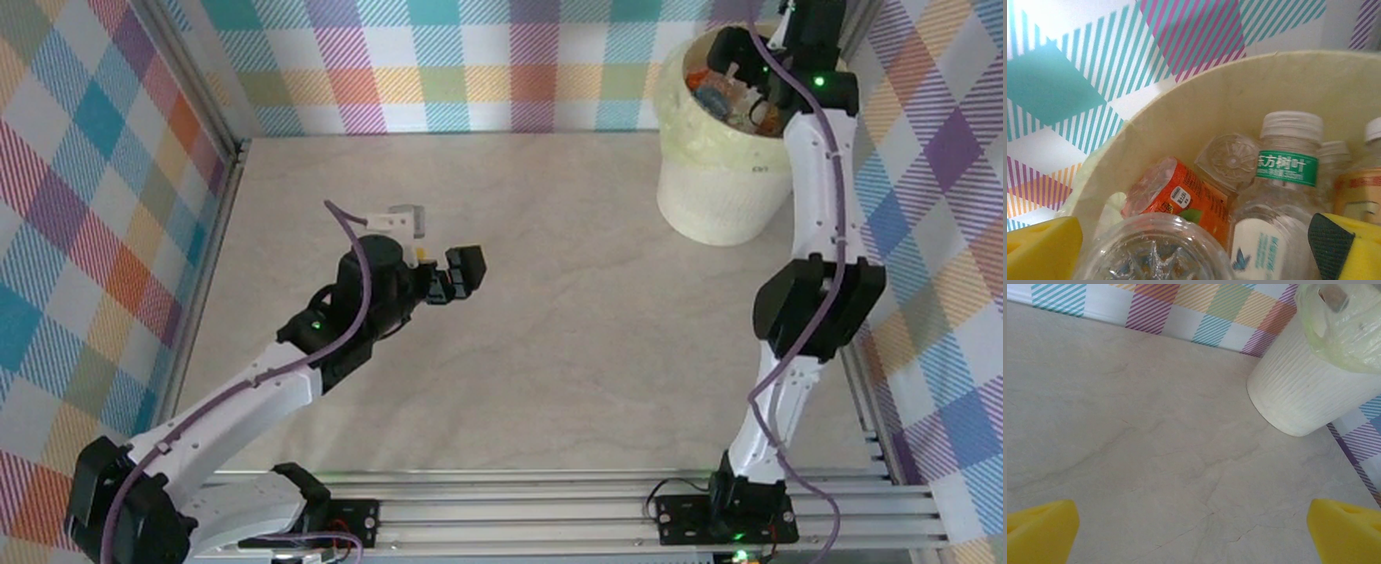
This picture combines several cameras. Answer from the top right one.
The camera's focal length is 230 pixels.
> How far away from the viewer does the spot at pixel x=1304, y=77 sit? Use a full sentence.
The depth at the spot at pixel x=1304, y=77 is 174 millimetres.
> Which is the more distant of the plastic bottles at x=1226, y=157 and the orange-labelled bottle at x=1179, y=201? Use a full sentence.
Between the plastic bottles at x=1226, y=157 and the orange-labelled bottle at x=1179, y=201, the one lying at greater depth is the plastic bottles.
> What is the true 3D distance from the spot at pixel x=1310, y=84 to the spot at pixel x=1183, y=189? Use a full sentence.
As the crow flies, the spot at pixel x=1310, y=84 to the spot at pixel x=1183, y=189 is 125 millimetres.
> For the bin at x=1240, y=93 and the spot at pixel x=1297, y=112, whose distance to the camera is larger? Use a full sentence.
Measured from the camera, the farther of the bin at x=1240, y=93 and the spot at pixel x=1297, y=112 is the bin at x=1240, y=93.
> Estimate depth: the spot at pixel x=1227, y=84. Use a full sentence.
From where the picture was taken, the spot at pixel x=1227, y=84 is about 192 millimetres away.
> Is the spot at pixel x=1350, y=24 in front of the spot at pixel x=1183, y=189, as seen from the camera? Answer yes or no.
no
